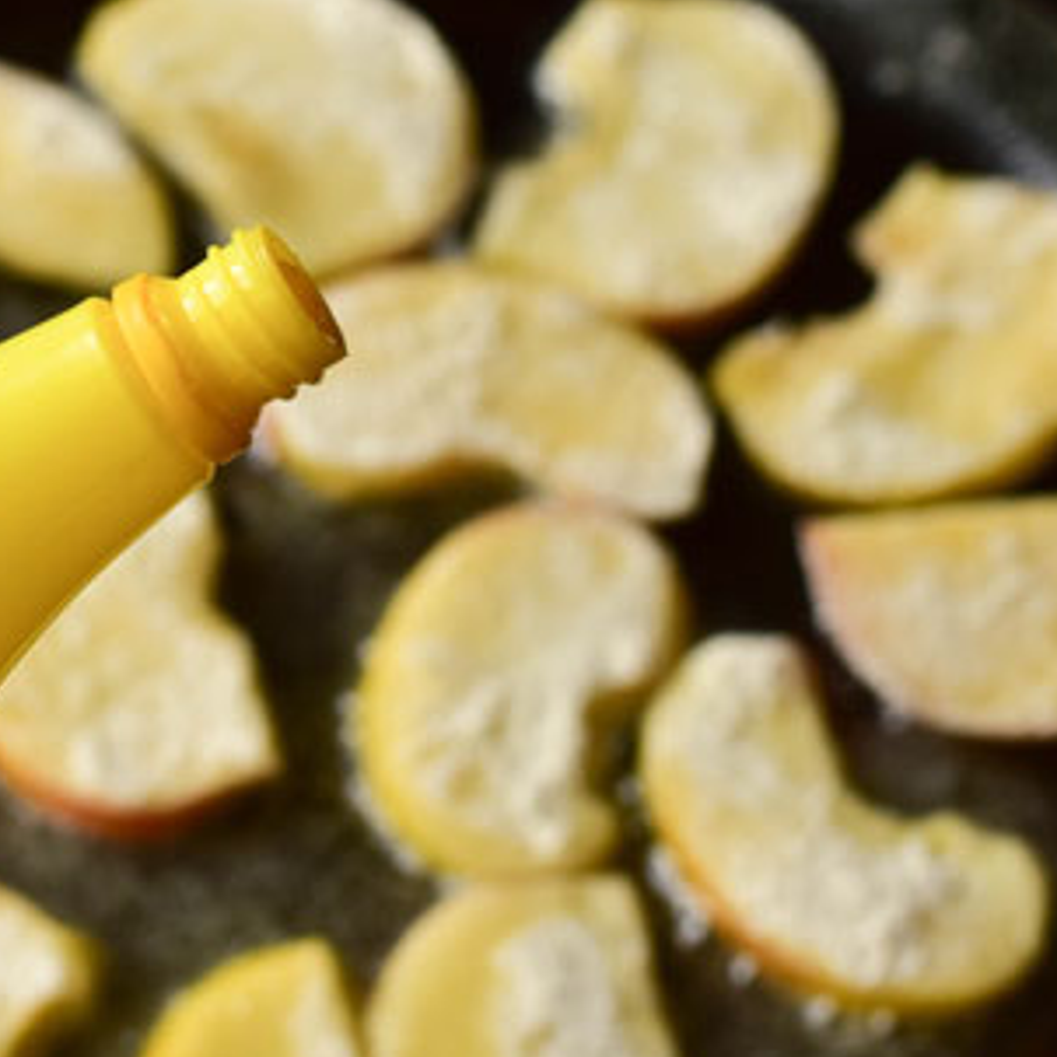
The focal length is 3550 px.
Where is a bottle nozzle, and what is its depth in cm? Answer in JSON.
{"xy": [229, 337], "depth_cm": 33.5}
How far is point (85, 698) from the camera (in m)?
0.468
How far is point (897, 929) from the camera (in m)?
0.453
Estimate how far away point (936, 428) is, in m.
0.494
